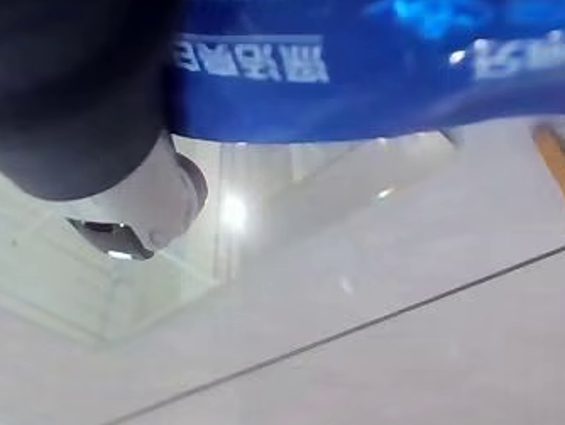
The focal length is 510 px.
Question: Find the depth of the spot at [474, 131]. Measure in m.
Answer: 0.492 m

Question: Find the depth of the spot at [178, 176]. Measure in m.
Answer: 0.091 m

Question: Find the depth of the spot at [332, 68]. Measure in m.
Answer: 0.066 m

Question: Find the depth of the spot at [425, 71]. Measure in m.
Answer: 0.065 m

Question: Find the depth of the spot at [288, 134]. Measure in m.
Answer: 0.077 m

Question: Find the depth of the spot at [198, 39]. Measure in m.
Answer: 0.065 m

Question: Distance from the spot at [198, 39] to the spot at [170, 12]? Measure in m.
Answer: 0.005 m

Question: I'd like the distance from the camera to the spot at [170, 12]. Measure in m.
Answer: 0.062 m

